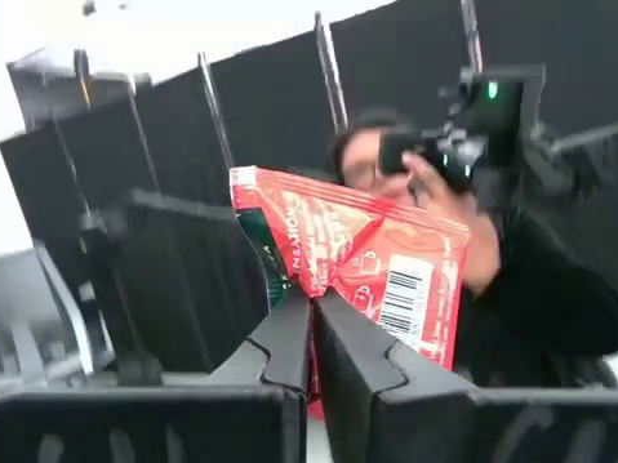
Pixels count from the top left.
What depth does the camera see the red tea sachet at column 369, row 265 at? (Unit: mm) 116 mm
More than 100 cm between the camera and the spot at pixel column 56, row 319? yes
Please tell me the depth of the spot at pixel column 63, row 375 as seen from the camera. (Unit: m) 1.952 m
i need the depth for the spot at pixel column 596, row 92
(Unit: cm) 187.5 cm
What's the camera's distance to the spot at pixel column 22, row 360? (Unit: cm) 188.8 cm
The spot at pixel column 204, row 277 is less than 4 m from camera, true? yes
